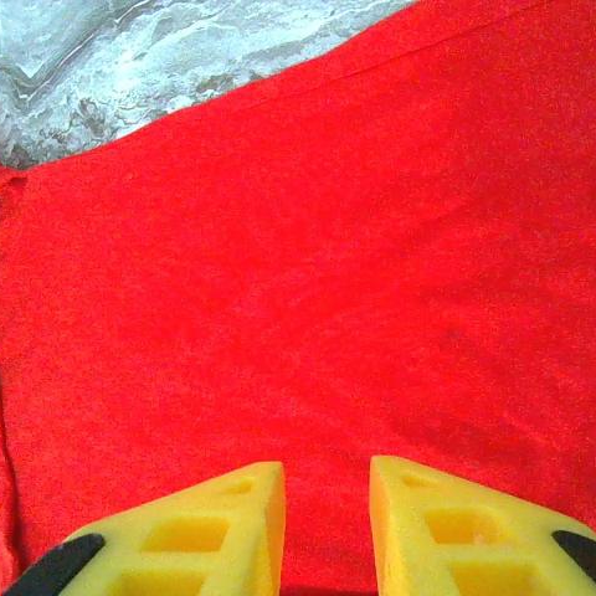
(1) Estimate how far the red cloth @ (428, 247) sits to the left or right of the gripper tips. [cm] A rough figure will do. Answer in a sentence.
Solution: The left-right offset of the red cloth @ (428, 247) with respect to the end effector is 4 cm to the right.
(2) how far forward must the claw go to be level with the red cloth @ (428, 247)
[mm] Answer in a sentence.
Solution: The axial distance from the jaws to the red cloth @ (428, 247) is 105 mm.
